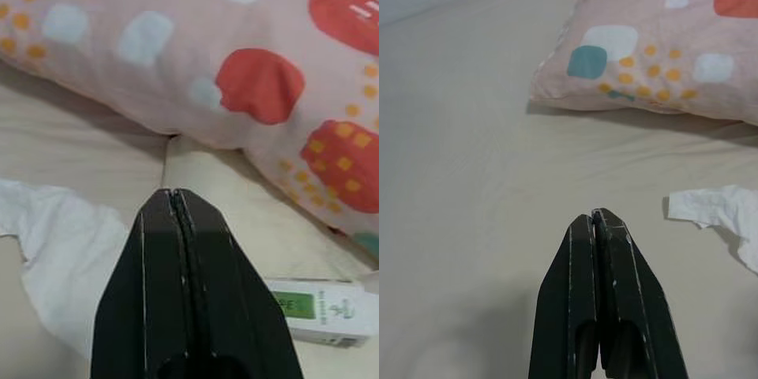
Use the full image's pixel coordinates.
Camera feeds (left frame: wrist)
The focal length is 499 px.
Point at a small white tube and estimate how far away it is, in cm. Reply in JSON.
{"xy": [329, 308], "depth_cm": 31.9}
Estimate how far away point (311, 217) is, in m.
0.381
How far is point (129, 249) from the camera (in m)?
0.086
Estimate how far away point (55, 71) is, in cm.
42.0
